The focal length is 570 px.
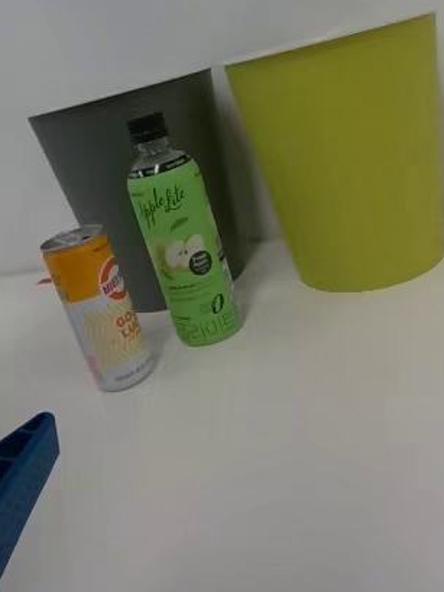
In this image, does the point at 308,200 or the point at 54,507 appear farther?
the point at 308,200

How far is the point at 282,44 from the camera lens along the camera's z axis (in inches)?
23.61

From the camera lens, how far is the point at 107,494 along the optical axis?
378 millimetres

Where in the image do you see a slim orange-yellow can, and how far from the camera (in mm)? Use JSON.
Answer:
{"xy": [99, 304], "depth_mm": 459}

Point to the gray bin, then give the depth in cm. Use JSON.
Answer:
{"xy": [87, 154], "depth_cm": 53.2}

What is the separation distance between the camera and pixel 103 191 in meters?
0.550

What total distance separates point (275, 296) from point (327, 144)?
0.567 feet

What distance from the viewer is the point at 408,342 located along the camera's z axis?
17.03 inches

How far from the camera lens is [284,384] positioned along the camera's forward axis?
16.98 inches

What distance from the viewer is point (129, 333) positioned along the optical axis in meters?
0.480

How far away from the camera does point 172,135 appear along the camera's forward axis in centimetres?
53.7

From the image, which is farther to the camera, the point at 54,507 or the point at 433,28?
the point at 433,28

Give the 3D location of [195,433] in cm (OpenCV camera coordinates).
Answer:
(-1.7, 9.6, 40.8)

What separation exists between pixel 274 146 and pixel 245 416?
0.236m

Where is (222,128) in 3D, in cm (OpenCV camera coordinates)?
(0.0, -20.0, 66.5)

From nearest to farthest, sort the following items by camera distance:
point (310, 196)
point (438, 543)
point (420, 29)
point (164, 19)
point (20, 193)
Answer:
point (438, 543), point (420, 29), point (310, 196), point (164, 19), point (20, 193)

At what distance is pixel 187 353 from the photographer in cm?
51.8

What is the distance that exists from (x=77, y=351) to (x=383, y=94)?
37.9cm

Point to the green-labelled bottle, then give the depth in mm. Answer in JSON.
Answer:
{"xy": [182, 232], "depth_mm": 476}

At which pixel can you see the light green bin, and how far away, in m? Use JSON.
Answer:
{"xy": [347, 154], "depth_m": 0.465}

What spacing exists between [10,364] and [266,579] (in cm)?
40.2
